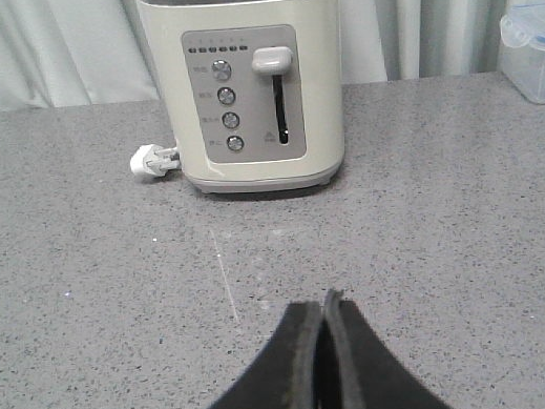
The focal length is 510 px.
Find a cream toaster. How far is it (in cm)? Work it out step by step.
Pixel: (248, 58)
Edges: (160, 91), (341, 83)
Apparent size = √((341 − 160)² + (91 − 83)²) = 181 px
Physical size ≈ 14.5 cm
Distance from the camera = focal length × physical size / apparent size = 510 × 14.5 / 181 = 40.9 cm
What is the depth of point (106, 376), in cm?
32.3
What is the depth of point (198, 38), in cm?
37.3
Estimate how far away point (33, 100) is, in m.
0.667
